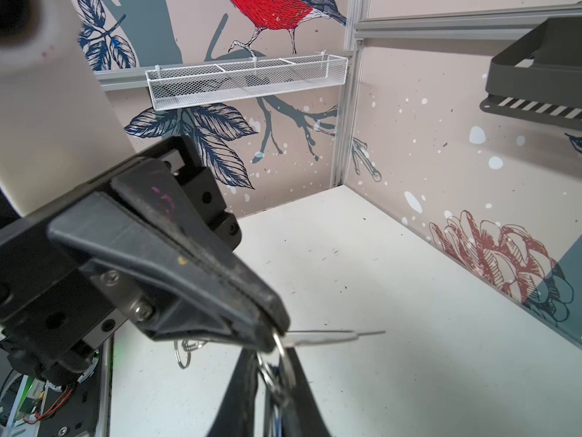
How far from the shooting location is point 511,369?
420 mm

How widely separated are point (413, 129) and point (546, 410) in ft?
1.73

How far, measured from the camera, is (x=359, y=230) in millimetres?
672

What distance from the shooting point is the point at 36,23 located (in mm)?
63

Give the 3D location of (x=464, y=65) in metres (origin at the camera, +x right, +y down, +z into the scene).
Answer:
(0.336, -0.281, 0.510)

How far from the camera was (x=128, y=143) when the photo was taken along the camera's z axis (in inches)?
4.36

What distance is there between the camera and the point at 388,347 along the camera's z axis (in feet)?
1.44

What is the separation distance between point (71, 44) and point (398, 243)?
663 millimetres

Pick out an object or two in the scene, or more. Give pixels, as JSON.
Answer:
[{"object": "keyring plate", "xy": [332, 334]}, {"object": "blue-tag keys", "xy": [277, 381]}]

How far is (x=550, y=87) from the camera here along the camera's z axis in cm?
30.7

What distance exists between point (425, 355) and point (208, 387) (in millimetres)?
354

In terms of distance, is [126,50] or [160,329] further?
[126,50]

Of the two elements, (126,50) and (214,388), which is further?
(126,50)

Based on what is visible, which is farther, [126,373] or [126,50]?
[126,50]

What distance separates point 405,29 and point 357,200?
1.336 ft

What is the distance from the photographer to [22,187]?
0.265 feet

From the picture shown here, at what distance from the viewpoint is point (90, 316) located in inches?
3.85

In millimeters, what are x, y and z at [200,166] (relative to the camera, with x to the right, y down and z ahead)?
(-52, -28, 136)
